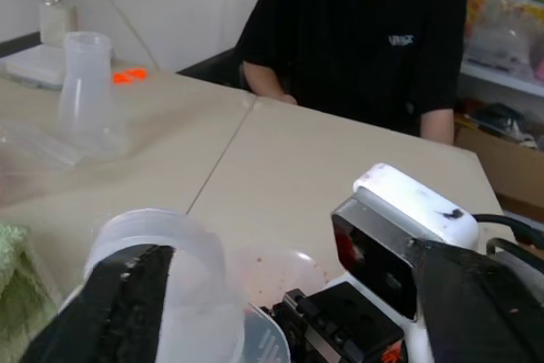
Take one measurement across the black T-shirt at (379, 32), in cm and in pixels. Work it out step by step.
Physical size: about 47.7 cm
Opposite edges: (258, 1), (461, 53)
Size in pixels = sqrt((461 - 258)^2 + (53 - 1)^2) = 210 px
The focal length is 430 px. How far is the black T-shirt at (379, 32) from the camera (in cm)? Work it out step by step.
Depth = focal length * physical size / size in pixels = 430 * 47.7 / 210 = 97.7 cm
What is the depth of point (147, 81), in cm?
73.6
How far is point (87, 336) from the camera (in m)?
0.063
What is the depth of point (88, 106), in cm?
48.1
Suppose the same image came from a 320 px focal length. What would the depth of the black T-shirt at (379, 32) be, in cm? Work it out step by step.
Depth = focal length * physical size / size in pixels = 320 * 47.7 / 210 = 72.7 cm
